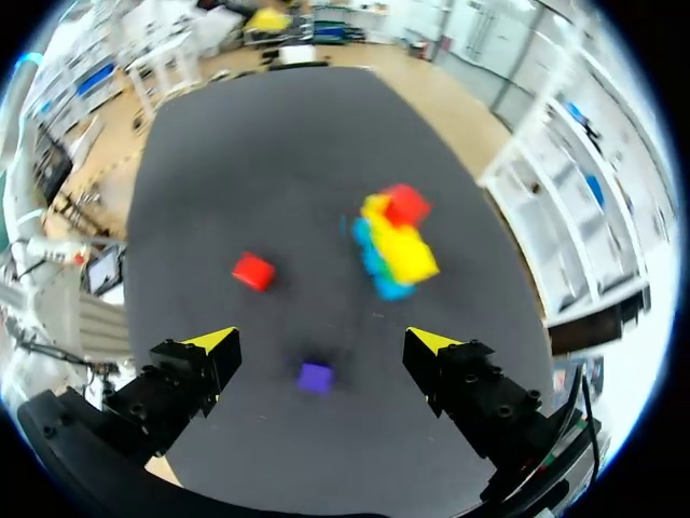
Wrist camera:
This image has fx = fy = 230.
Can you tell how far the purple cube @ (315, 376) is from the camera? The camera's distance to the purple cube @ (315, 376) comes out to 0.207 meters.
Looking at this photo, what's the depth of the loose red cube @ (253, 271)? Seen from the camera, the loose red cube @ (253, 271) lies at a depth of 0.245 meters.
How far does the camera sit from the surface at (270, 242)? The surface at (270, 242) lies at roughly 0.293 meters from the camera.
